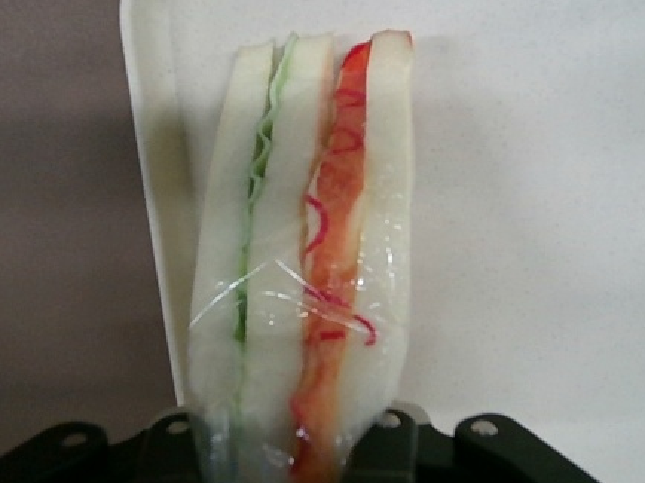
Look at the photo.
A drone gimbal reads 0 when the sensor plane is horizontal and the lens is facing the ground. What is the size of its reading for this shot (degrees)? Roughly 20 deg.
